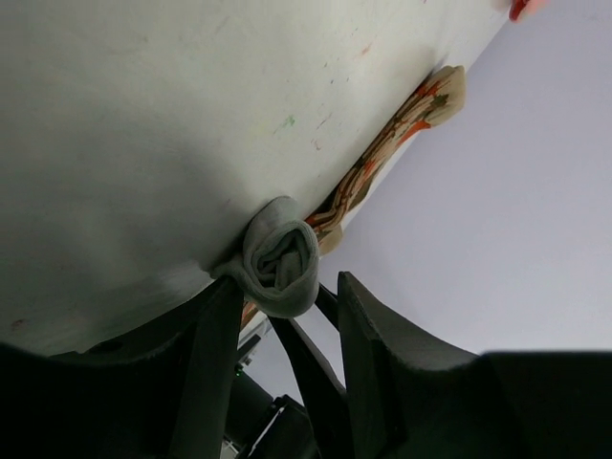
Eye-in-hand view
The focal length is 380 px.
the white worktop at column 143, row 124–the rolled grey sock at column 280, row 258 distance: 89 mm
the rolled grey sock at column 280, row 258 depth value: 143 mm
estimated depth of the argyle sock at column 382, row 153: 270 mm
depth of the white worktop at column 143, row 124: 61 mm
camera depth of point column 81, row 316: 86 mm
